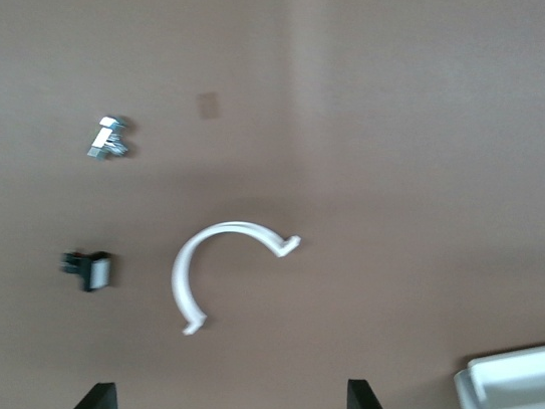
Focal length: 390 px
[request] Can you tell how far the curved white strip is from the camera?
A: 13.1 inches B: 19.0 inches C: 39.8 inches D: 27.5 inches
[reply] B
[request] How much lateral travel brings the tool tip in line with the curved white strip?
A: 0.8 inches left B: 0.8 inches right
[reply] B
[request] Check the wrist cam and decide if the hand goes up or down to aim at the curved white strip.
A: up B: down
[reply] A
